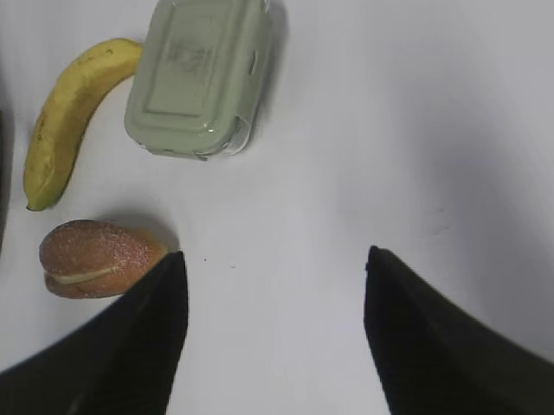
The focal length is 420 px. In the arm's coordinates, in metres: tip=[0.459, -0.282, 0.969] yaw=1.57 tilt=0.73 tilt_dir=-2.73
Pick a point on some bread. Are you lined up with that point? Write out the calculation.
Bread: pixel (96, 258)
Where the gripper would land if lowered vertically: (360, 285)
Gap right in the picture ≈ -0.189 m
Gap up in the picture ≈ 0.023 m
Picture right, in the arm's axes = (cos(yaw), sin(yaw)) = (cos(1.57), sin(1.57)) = (0.001, 1.000)
Picture up, in the arm's axes = (-sin(yaw), cos(yaw)) = (-1.000, 0.001)
Move = gap right × picture right + gap up × picture up = -0.189 × (0.001, 1.000) + 0.023 × (-1.000, 0.001) = (-0.023, -0.189) m
Target = tip + move = (0.459, -0.282) + (-0.023, -0.189) = (0.436, -0.471) m
Distance to move = √((-0.023)² + (-0.189)²) = 0.190 m
Lined up (within 0.02 m)? 0.190 ≥ 0.02, so no
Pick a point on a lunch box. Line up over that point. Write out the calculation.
Lunch box: pixel (200, 73)
Where the gripper would land if lowered vertically: (360, 285)
Gap right in the picture ≈ -0.103 m
Gap up in the picture ≈ 0.155 m
Picture right, in the arm's axes = (cos(yaw), sin(yaw)) = (cos(1.57), sin(1.57)) = (0.001, 1.000)
Picture up, in the arm's axes = (-sin(yaw), cos(yaw)) = (-1.000, 0.001)
Move = gap right × picture right + gap up × picture up = -0.103 × (0.001, 1.000) + 0.155 × (-1.000, 0.001) = (-0.155, -0.103) m
Target = tip + move = (0.459, -0.282) + (-0.155, -0.103) = (0.304, -0.385) m
Distance to move = √((-0.155)² + (-0.103)²) = 0.186 m
Lined up to begin with (within 0.02 m)? 0.186 ≥ 0.02, so no
